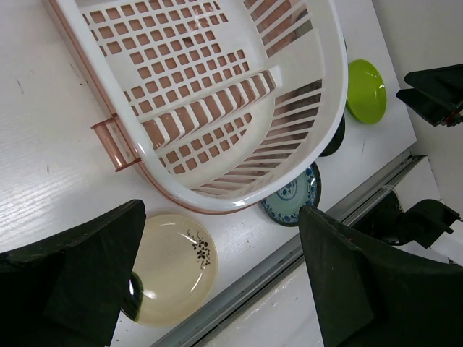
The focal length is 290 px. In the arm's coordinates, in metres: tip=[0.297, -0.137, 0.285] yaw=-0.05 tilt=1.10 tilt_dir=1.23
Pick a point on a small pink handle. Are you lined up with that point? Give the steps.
Small pink handle: pixel (116, 141)
Spot straight below the gripper: (127, 211)
Offset right in the image ≈ -0.038 m
Offset up in the image ≈ 0.060 m
Image right, in the arm's axes = (cos(yaw), sin(yaw)) = (cos(-0.05), sin(-0.05)) = (0.999, -0.050)
Image up, in the arm's axes = (-sin(yaw), cos(yaw)) = (0.050, 0.999)
Move = offset right × image right + offset up × image up = -0.038 × (0.999, -0.050) + 0.060 × (0.050, 0.999) = (-0.035, 0.062) m
Goal = tip + move = (0.297, -0.137) + (-0.035, 0.062) = (0.262, -0.075) m
Distance to move = √((-0.035)² + 0.062²) = 0.071 m
Lined up (within 0.02 m)? 0.071 ≥ 0.02, so no
